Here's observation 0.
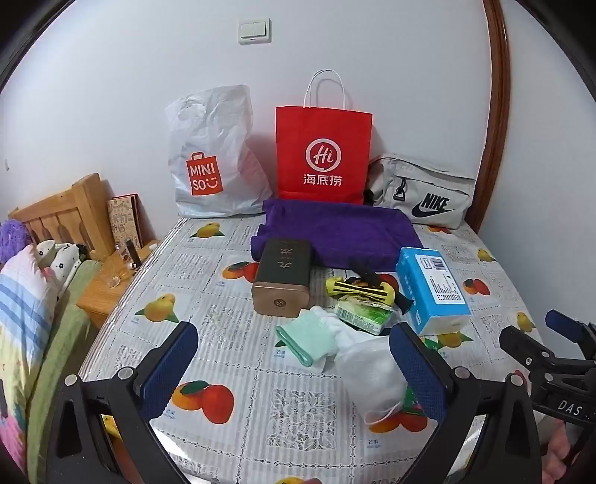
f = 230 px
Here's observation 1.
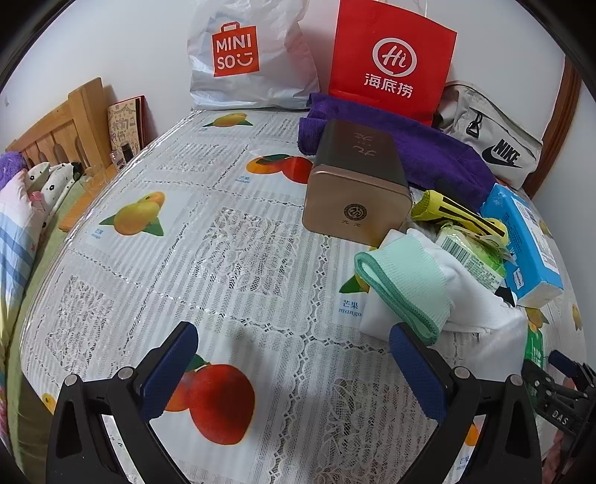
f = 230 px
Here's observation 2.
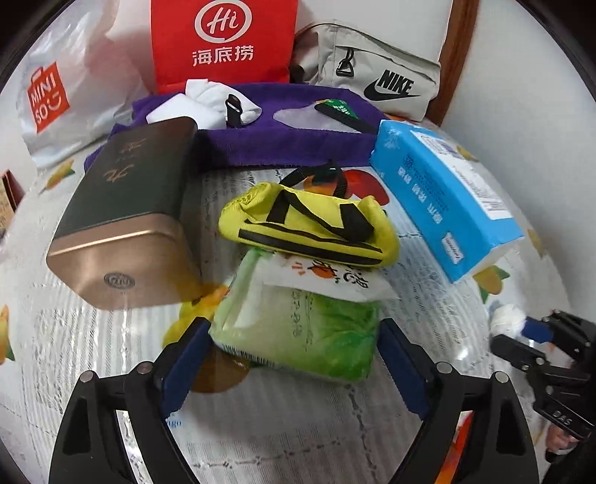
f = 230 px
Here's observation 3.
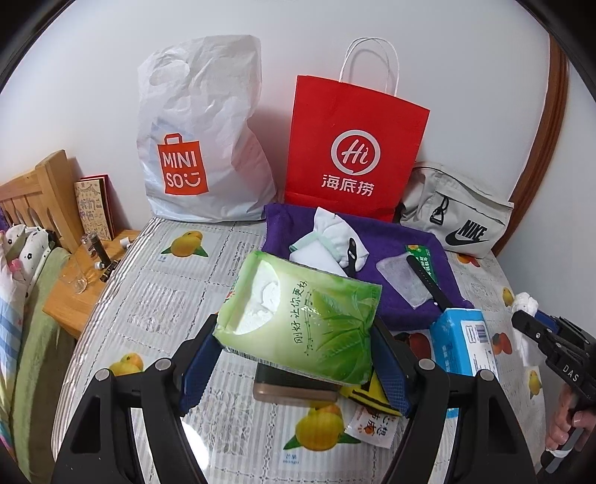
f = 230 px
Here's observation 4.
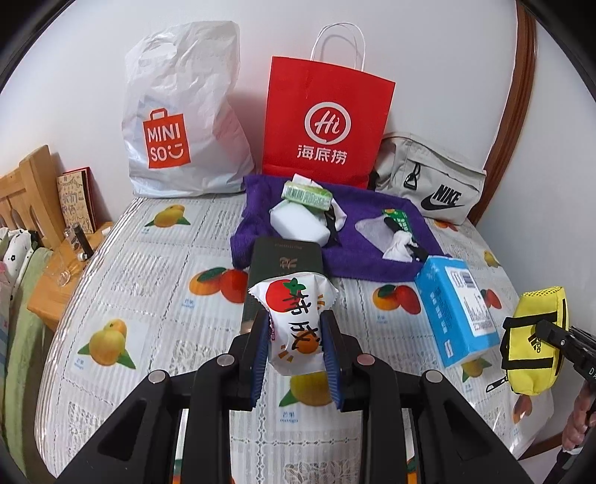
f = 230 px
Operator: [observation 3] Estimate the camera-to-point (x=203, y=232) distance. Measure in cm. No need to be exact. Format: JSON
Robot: {"estimate_cm": 39}
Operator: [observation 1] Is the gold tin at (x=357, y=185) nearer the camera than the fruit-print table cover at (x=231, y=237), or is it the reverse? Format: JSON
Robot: {"estimate": "gold tin"}
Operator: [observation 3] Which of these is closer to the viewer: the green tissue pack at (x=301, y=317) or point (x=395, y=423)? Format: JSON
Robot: {"estimate": "green tissue pack at (x=301, y=317)"}
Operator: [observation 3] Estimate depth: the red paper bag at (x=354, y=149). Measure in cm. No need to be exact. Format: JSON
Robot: {"estimate_cm": 34}
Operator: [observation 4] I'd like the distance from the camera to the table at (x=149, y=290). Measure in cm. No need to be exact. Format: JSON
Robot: {"estimate_cm": 25}
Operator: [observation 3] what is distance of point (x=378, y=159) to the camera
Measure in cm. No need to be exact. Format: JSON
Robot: {"estimate_cm": 35}
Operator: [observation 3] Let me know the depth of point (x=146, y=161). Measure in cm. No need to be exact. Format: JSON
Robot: {"estimate_cm": 31}
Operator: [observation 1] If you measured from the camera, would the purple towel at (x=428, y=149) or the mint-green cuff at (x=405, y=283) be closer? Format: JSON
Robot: {"estimate": "mint-green cuff"}
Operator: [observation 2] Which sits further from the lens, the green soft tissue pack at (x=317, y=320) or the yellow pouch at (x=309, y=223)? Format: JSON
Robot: {"estimate": "yellow pouch"}
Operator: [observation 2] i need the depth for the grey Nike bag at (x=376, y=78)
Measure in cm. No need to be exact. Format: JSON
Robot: {"estimate_cm": 30}
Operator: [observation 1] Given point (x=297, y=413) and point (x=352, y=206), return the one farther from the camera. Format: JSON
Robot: {"estimate": "point (x=352, y=206)"}
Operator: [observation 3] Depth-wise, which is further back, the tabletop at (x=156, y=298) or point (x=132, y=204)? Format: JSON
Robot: {"estimate": "point (x=132, y=204)"}
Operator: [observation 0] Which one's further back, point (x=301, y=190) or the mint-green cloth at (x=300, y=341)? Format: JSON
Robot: {"estimate": "point (x=301, y=190)"}
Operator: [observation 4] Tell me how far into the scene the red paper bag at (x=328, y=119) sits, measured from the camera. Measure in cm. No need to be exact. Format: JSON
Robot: {"estimate_cm": 36}
